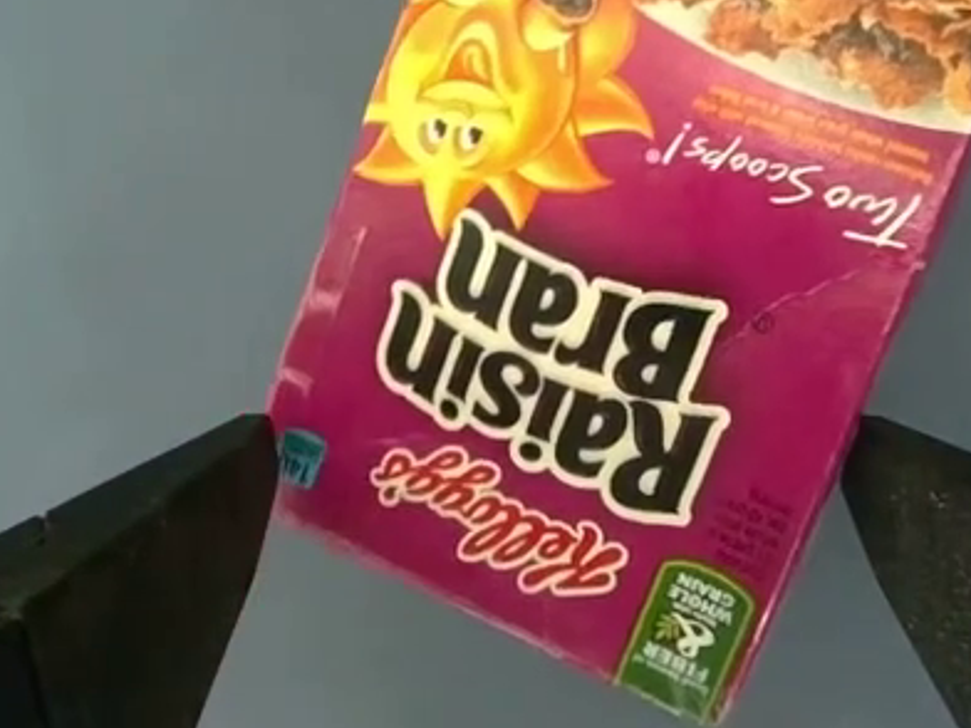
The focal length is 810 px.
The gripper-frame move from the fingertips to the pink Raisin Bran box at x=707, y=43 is 0.02m right, 0.05m up and 0.01m forward.
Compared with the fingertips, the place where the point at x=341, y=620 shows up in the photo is lower.
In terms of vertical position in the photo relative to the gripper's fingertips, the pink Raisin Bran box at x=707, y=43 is further up.
